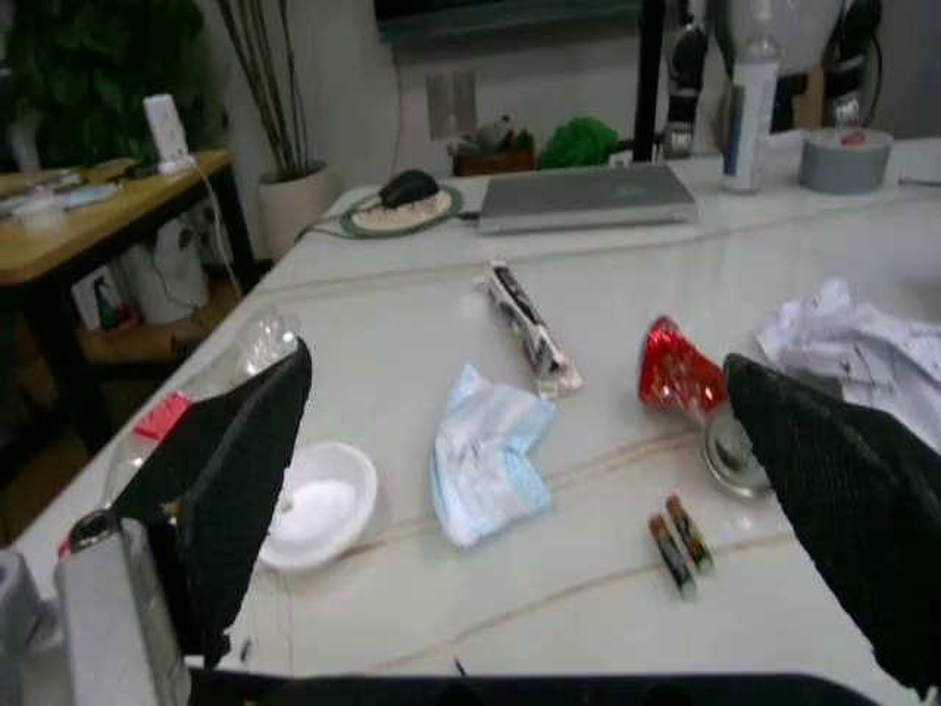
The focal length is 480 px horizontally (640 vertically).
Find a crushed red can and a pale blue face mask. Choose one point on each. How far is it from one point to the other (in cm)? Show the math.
Crushed red can: at (678, 378), depth ≈ 36.4 cm
Pale blue face mask: at (485, 481), depth ≈ 33.9 cm
Gap across the image ≈ 15.8 cm
Depth gap = 36.4 - 33.9 = 2.5 cm
Straight-line distance = sqrt(gap across the image^2 + depth gap^2) = sqrt(15.8^2 + 2.5^2) = 16.0 cm
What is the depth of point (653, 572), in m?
0.286
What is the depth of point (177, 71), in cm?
231.2
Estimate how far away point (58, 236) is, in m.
1.087
